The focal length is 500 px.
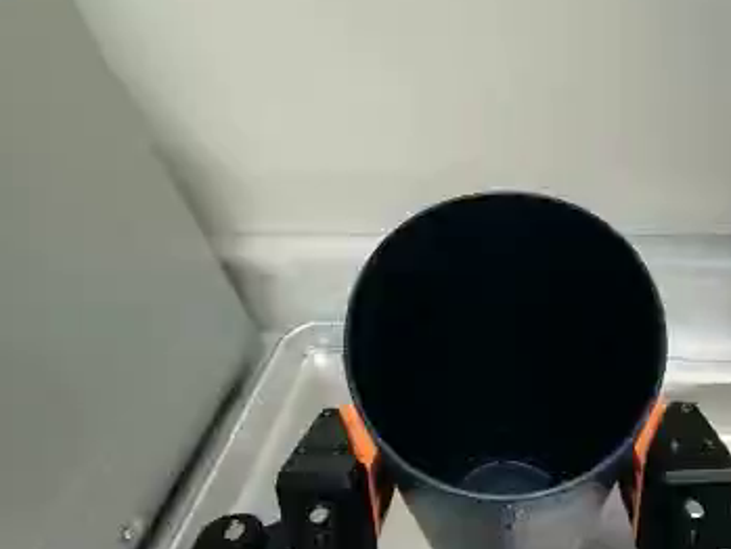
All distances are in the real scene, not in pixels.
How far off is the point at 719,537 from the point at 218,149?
1.422ft

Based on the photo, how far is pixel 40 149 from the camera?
1.006 ft

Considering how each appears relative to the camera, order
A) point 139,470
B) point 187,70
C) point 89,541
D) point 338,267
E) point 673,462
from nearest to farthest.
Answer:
point 673,462
point 89,541
point 139,470
point 187,70
point 338,267

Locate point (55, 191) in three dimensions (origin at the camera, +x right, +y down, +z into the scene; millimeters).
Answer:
(-156, -42, 313)

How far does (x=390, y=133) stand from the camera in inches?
15.40

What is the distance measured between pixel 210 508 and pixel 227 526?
0.280 metres

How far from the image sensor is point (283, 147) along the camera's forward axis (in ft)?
1.411

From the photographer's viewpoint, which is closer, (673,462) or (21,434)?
(673,462)

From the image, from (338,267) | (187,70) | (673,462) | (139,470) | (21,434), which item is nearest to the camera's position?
(673,462)

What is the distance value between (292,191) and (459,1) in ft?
0.683

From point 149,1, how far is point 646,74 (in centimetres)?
33.7

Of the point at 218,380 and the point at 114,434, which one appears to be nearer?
the point at 114,434

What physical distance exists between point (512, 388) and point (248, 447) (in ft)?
0.931

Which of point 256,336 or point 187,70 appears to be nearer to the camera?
point 187,70

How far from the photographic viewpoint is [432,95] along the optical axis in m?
0.362

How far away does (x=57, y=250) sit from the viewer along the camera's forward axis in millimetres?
315

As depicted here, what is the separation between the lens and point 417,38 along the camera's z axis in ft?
1.120

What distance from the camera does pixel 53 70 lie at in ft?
1.025

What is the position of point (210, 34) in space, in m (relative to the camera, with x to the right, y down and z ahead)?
(-0.101, -0.165, 0.390)

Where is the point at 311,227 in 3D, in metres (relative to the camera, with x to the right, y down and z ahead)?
(-0.044, -0.041, 0.473)

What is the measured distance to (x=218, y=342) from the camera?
1.431ft

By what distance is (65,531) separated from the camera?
31.5 centimetres

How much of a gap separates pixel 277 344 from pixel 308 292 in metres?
0.054
